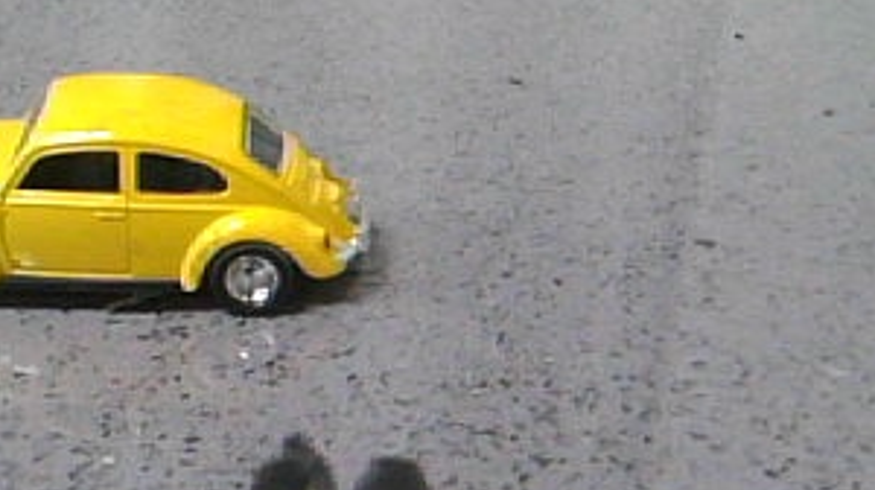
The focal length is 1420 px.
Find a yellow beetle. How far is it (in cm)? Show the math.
Position in the image: (138, 179)
Endpoints: (103, 280), (109, 73)
Size in the image = sqrt((109 - 103)^2 + (280 - 73)^2) = 207 px
Physical size: about 4.5 cm
Distance = focal length * physical size / size in the image = 1420 * 4.5 / 207 = 30.9 cm
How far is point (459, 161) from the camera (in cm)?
37.5
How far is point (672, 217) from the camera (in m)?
0.352
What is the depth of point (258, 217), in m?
0.296
